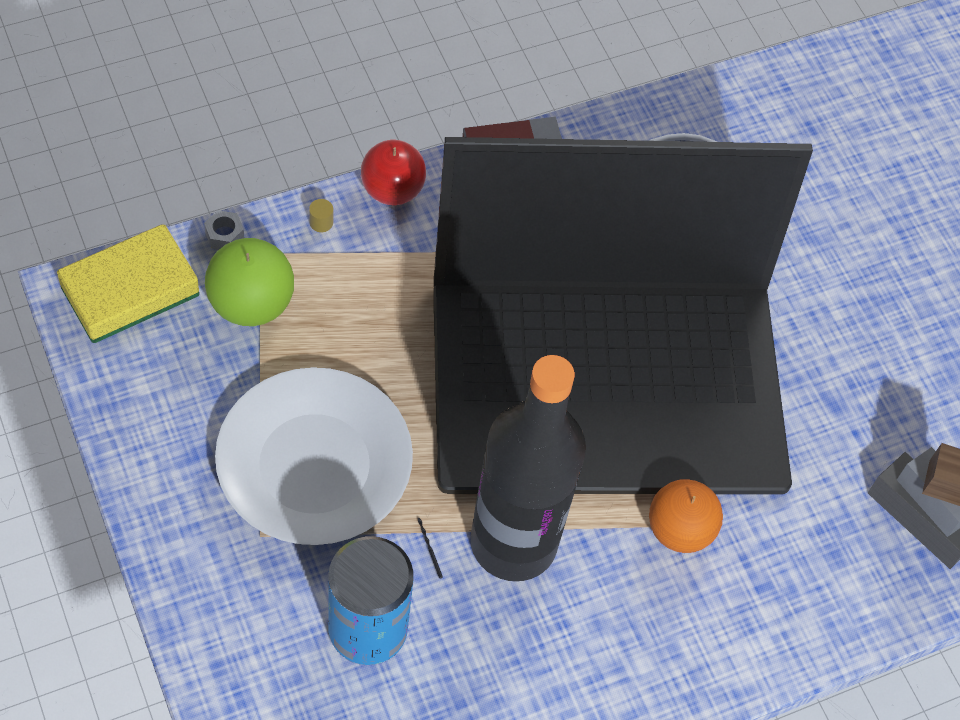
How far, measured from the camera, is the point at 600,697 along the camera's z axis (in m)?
1.452

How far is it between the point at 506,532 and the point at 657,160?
343 mm

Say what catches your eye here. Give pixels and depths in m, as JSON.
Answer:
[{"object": "laptop", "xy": [616, 303], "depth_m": 1.619}, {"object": "sponge", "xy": [128, 283], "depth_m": 1.574}]

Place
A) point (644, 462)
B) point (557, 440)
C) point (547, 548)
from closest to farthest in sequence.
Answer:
point (557, 440) < point (547, 548) < point (644, 462)

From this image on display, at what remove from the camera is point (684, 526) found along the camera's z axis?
1473 mm

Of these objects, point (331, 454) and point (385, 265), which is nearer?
point (331, 454)

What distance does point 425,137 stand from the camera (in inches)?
98.54

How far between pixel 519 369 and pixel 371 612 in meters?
0.320

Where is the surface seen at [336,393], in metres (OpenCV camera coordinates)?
(-0.127, 0.030, 1.552)

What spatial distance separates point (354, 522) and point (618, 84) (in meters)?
1.251

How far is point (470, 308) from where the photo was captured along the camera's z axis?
160.5 cm

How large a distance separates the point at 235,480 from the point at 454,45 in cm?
123.7

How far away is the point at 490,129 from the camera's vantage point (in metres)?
1.690

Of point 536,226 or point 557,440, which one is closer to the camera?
point 557,440

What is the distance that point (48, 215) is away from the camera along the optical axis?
2.392m

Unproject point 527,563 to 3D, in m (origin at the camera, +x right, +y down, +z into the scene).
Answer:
(0.039, 0.169, 1.460)

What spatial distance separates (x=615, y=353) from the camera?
1.593 m

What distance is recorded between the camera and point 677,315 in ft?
5.308
